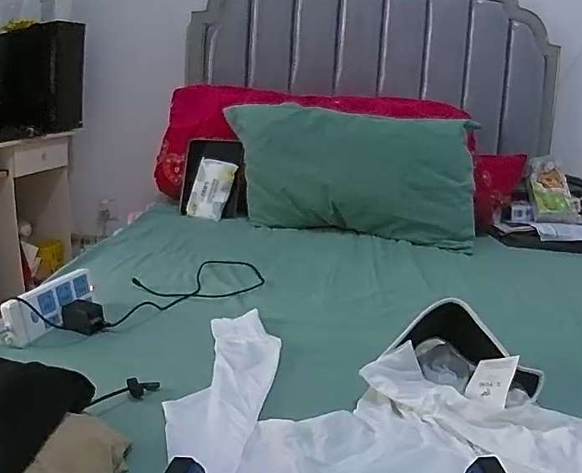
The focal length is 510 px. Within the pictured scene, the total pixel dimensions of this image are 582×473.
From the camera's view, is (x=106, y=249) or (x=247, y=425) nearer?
(x=247, y=425)

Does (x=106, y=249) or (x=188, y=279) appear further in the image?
(x=106, y=249)

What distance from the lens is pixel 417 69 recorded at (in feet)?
6.21

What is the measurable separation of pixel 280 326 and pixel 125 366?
0.26 meters

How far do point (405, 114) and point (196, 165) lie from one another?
2.152ft

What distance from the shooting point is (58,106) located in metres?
1.80

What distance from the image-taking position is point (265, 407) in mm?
595

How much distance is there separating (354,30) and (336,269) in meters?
1.17

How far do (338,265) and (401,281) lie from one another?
15.8cm

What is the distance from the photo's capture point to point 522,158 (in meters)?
1.49

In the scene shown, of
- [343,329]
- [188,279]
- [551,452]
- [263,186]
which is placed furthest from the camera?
[263,186]

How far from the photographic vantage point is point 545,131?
1.89 metres

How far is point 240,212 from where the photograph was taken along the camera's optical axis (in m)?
1.55

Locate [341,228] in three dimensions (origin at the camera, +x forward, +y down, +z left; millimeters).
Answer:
(1426, -22, -138)

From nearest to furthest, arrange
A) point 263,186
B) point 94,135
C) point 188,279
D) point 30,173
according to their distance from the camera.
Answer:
1. point 188,279
2. point 263,186
3. point 30,173
4. point 94,135

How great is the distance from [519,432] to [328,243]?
83.4 cm

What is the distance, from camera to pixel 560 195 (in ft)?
4.78

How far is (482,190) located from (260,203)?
633 millimetres

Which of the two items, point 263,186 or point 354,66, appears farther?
point 354,66

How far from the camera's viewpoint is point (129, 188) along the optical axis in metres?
2.12

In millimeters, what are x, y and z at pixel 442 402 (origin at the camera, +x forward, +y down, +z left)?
(571, 194, -180)

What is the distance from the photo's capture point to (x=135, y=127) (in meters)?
2.05

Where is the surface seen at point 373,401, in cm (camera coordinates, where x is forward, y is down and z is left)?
(59.6, 19.9, -9.9)
